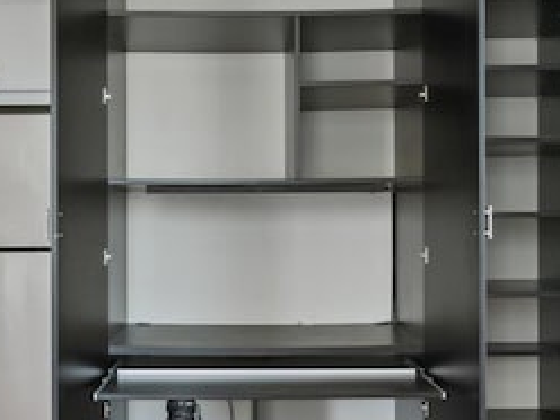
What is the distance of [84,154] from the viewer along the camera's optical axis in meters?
2.81

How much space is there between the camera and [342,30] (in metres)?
3.33

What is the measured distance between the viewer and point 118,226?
11.0 feet

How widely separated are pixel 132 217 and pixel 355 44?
3.78 feet

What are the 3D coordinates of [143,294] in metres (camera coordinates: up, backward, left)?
(-0.35, -3.68, 0.57)

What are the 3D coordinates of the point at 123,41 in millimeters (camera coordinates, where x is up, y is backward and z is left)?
(653, -3426, 612)

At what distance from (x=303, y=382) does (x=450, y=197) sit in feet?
2.61

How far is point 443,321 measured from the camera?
9.61ft

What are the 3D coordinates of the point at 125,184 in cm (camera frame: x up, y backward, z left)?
(9, -311, 55)

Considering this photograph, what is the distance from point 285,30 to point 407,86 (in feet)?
1.66

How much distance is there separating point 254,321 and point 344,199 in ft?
2.08

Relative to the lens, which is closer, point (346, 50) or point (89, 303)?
point (89, 303)

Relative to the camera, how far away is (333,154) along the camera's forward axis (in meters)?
3.72

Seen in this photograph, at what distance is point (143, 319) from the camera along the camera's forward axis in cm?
368

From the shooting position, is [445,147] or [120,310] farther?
[120,310]

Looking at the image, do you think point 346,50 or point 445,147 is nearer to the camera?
point 445,147

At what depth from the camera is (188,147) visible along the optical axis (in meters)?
3.70

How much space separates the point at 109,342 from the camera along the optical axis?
3.14 m

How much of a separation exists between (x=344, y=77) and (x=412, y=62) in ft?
1.51

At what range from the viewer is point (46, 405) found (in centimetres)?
316

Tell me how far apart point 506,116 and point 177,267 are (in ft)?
4.87
